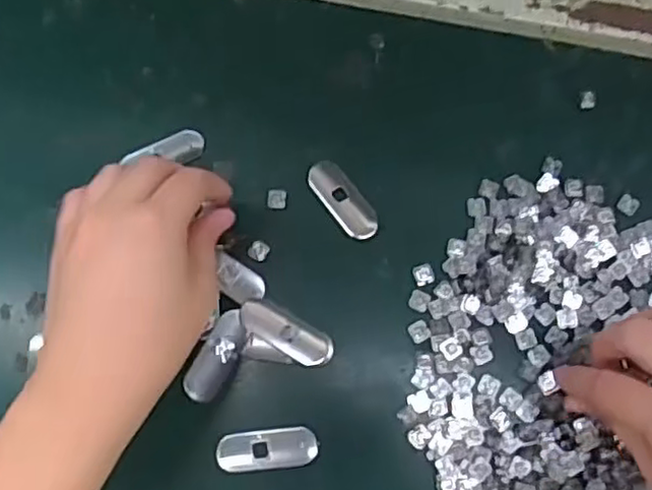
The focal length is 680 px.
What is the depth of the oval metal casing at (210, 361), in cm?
35.8
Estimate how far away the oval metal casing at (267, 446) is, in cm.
34.7
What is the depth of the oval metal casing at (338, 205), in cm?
38.0
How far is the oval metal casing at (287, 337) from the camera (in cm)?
36.2
